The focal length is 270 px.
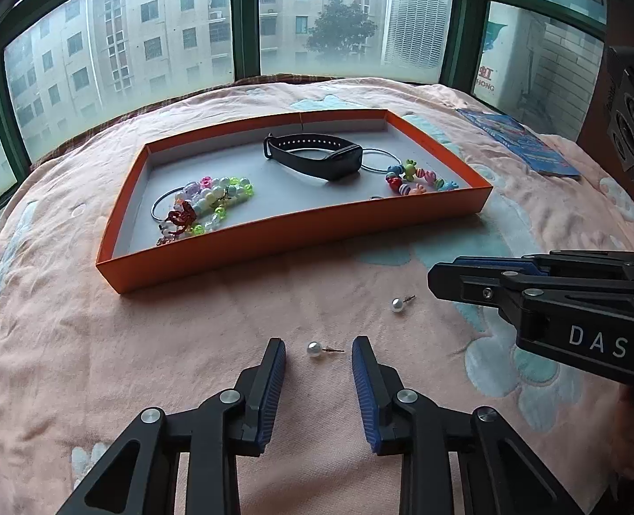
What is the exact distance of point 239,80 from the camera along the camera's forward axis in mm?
469

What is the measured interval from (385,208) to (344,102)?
1.165ft

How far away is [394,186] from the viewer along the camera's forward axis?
216 mm

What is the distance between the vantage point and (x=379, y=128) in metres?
0.320

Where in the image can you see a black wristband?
(315,155)

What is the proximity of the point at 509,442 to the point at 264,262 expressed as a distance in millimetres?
152

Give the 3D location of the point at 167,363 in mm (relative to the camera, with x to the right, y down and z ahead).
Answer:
(-78, 53, 117)

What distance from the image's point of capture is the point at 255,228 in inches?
5.79

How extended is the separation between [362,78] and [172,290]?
0.620 m

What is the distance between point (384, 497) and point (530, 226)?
0.850ft

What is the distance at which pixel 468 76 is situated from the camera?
61.5cm

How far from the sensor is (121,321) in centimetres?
13.1

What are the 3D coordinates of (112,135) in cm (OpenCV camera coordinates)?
(-38.2, -23.7, 36.3)

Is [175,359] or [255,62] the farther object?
[255,62]

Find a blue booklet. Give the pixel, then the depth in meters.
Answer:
(522, 144), 0.357 meters

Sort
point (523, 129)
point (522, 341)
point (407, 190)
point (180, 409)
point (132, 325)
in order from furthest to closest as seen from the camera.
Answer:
point (523, 129)
point (407, 190)
point (132, 325)
point (180, 409)
point (522, 341)

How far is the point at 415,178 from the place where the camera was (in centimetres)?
24.0

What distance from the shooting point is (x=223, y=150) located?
0.273 metres

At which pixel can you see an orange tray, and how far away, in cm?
[292,236], 16.1 cm
